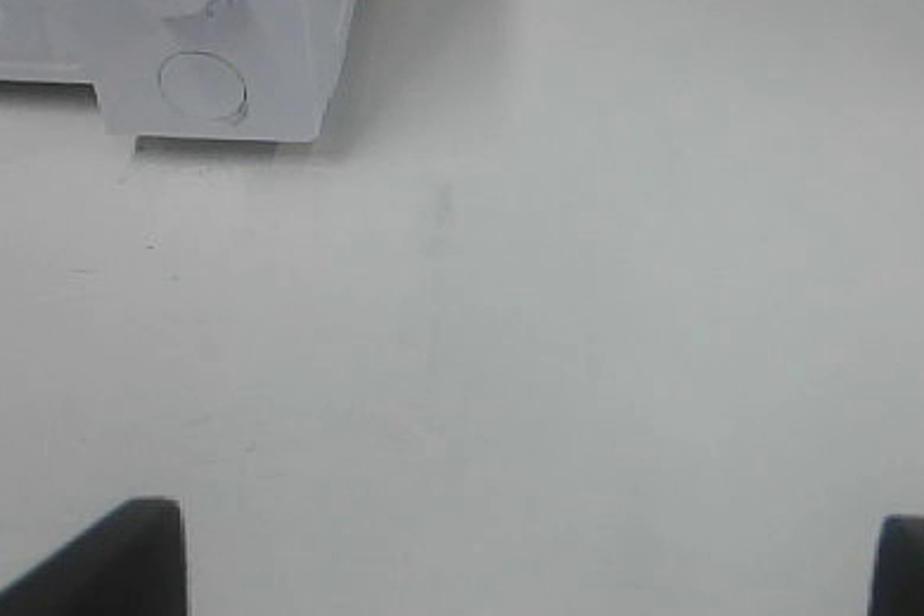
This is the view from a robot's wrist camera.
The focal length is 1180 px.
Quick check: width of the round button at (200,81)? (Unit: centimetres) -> 3.5 cm.
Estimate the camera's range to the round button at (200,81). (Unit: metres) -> 0.490 m.
